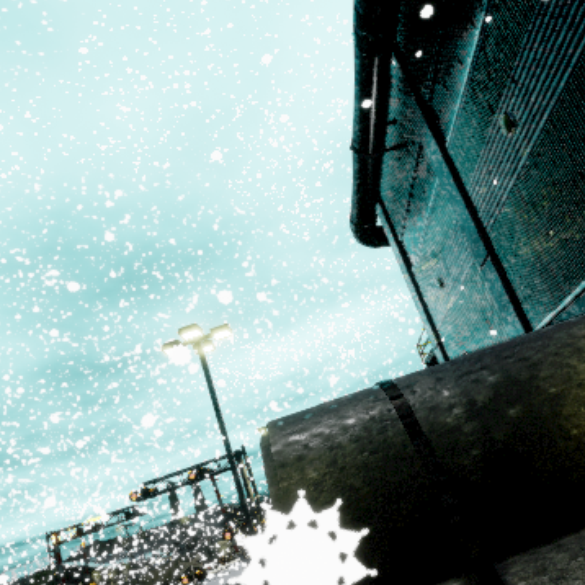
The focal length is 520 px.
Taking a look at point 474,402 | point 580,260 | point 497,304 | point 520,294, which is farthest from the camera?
point 497,304

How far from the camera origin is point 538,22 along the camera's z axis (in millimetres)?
9509

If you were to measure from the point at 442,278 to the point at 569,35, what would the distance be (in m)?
10.2

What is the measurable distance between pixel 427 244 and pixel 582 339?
15167mm

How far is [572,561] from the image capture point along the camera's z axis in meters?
3.17

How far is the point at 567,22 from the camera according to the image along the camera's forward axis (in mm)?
8730

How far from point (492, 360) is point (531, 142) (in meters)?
7.72

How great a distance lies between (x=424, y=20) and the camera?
14.3 m

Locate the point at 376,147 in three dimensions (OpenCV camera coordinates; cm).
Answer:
(295, -477, 1820)

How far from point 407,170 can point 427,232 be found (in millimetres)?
2320

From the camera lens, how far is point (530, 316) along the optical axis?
499 inches

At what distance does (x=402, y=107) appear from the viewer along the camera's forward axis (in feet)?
58.3

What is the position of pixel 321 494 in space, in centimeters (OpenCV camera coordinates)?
(24, 160, 395)

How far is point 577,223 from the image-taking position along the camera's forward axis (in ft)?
32.0

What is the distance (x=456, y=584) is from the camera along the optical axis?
3.42 metres

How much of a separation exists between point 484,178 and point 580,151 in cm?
408

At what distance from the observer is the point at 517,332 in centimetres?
1320

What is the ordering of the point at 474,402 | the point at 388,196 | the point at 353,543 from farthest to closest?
1. the point at 388,196
2. the point at 474,402
3. the point at 353,543

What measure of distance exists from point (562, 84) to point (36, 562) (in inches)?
3474

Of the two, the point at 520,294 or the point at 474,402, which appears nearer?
the point at 474,402

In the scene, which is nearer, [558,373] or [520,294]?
[558,373]

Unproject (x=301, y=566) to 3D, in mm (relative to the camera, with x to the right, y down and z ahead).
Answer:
(12, 330, 595)

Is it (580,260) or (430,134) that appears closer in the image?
(580,260)
